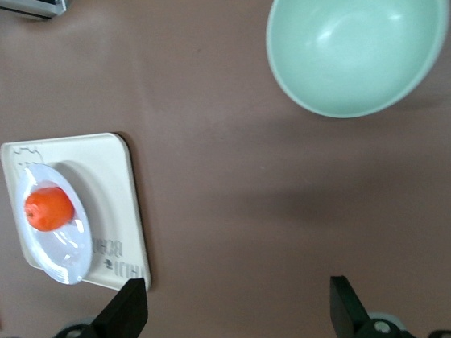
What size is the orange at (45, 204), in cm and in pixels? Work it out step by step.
Actual size ≈ 7.1 cm
Edge pixels: (38, 190), (57, 227)
Apparent size = √((57 - 38)² + (227 - 190)²) = 42 px
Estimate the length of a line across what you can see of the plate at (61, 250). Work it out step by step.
Actual size ≈ 23.4 cm
Edge pixels: (27, 167), (80, 280)
Apparent size = √((80 - 27)² + (280 - 167)²) = 125 px
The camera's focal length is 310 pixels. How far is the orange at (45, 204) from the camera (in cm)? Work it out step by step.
Depth = focal length · actual size / apparent size = 310 · 7.1 / 42 = 52.4 cm
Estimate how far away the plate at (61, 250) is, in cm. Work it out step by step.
Depth = focal length · actual size / apparent size = 310 · 23.4 / 125 = 58.0 cm
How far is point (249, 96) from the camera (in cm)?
35.3
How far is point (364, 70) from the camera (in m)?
0.281
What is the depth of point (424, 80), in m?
0.269
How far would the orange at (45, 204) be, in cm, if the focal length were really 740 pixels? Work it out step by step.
Depth = focal length · actual size / apparent size = 740 · 7.1 / 42 = 125.1 cm
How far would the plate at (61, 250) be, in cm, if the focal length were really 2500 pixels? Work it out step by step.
Depth = focal length · actual size / apparent size = 2500 · 23.4 / 125 = 468.0 cm
